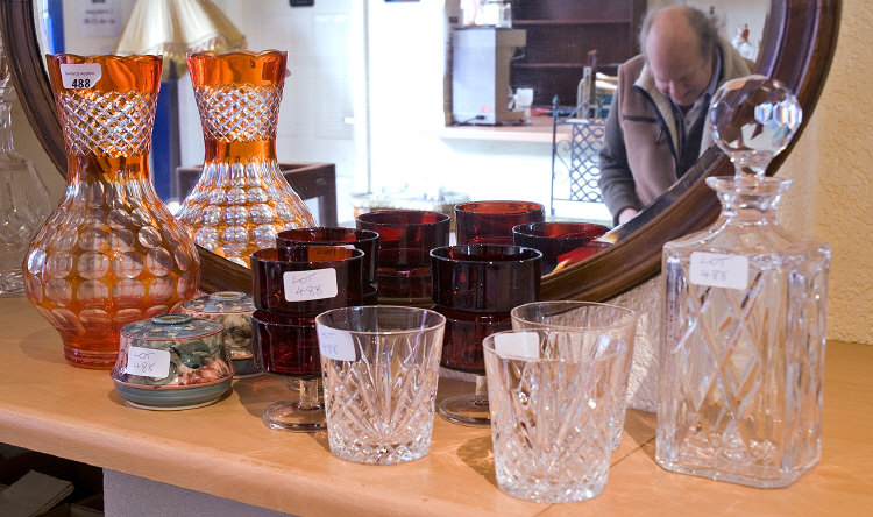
The orange cut glass vase near column 107, row 212 and the crystal decanter near column 743, row 313 differ in depth, and the closer of them is the crystal decanter.
Edge to edge, the decanter glass stopper near column 753, row 121 spans 0.055 m.
The width across the crystal decanter near column 743, row 313 works out to 0.097 m.
